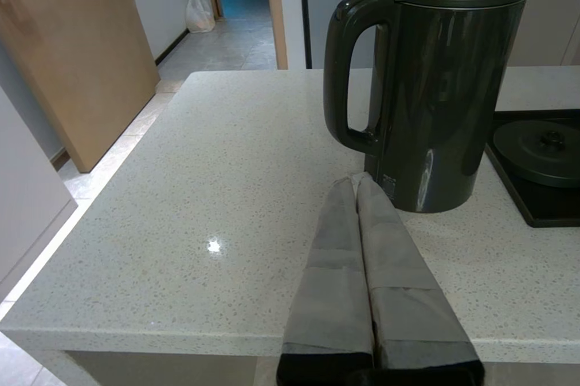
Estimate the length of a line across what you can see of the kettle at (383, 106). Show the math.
True span ~ 17.1 cm
Endpoints: (324, 106), (495, 106)
Span in pixels = 495 - 324 = 171 px
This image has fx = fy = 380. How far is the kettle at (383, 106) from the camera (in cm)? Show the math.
Distance from the camera = focal length * true span / span in pixels = 380 * 17.1 / 171 = 38.0 cm
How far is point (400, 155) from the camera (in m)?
0.41
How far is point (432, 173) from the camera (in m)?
0.41
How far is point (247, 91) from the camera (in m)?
0.74
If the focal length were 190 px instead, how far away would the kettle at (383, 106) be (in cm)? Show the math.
Distance from the camera = focal length * true span / span in pixels = 190 * 17.1 / 171 = 19.0 cm
